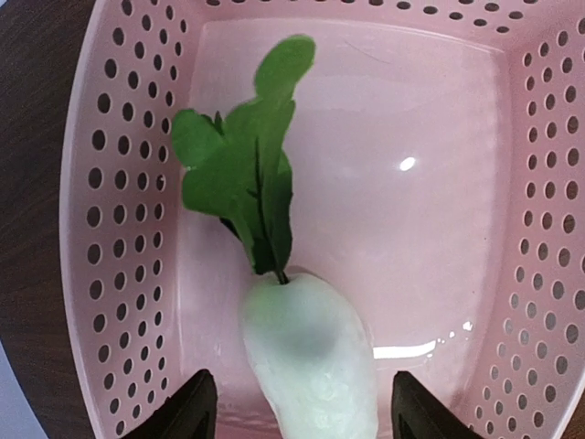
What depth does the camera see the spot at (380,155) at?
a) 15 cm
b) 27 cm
a
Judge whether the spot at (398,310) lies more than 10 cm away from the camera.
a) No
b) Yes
b
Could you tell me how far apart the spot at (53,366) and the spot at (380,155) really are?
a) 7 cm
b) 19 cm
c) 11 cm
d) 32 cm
d
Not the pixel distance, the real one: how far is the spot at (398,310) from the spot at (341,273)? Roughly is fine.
4 cm
